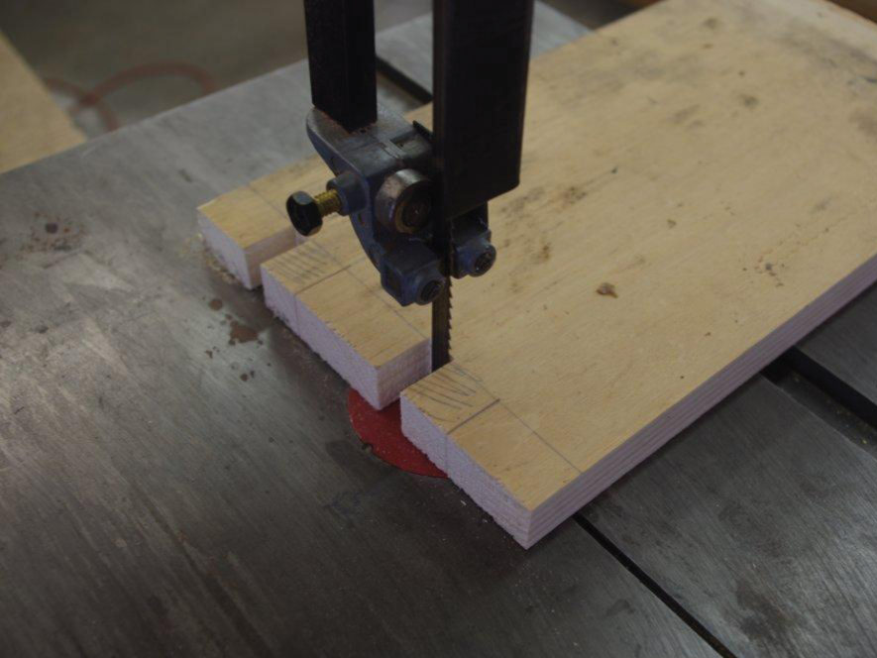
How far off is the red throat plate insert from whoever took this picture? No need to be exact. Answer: Approximately 548mm.
